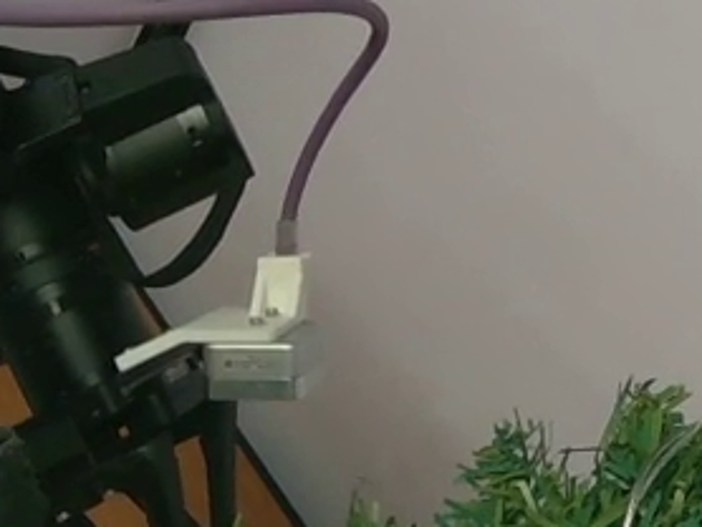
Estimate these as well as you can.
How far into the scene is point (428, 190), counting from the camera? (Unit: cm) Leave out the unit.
74.8
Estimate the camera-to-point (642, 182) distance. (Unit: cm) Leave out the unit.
61.8
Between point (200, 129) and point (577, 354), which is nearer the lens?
point (200, 129)
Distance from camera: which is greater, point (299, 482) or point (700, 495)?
point (299, 482)
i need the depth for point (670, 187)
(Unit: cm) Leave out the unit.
60.3
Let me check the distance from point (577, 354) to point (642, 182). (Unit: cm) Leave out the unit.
12.3
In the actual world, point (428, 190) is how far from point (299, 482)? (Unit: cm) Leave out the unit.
27.0
